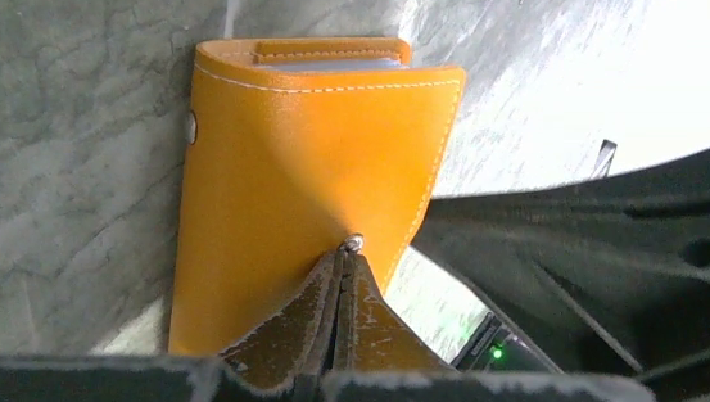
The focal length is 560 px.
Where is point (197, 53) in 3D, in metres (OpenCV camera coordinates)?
(-0.031, -0.029, 0.108)

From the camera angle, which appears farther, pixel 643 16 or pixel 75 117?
pixel 643 16

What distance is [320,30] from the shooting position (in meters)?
0.137

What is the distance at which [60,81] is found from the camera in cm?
9.2

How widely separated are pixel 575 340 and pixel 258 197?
114 millimetres

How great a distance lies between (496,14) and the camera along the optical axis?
214 mm

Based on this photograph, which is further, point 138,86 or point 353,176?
point 353,176

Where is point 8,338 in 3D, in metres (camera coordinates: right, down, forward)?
(-0.066, 0.026, 0.106)

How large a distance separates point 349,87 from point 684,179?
0.097 metres

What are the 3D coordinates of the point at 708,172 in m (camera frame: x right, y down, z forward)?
(0.094, -0.008, 0.144)

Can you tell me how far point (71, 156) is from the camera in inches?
3.90

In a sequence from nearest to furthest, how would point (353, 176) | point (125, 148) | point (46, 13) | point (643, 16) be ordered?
point (46, 13), point (125, 148), point (353, 176), point (643, 16)

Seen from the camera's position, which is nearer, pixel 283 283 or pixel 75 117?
pixel 75 117

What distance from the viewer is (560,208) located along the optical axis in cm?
15.5

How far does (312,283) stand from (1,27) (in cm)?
6.9

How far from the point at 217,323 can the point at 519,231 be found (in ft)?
0.276

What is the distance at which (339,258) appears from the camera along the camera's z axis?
0.133 m

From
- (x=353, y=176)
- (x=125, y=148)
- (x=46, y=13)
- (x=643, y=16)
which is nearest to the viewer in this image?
(x=46, y=13)

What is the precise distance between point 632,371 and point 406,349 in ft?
0.372

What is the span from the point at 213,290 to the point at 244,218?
2.1 cm

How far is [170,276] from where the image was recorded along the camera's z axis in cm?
13.3

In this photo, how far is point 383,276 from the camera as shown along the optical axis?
0.548 feet

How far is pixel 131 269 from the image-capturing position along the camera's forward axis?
0.123 metres
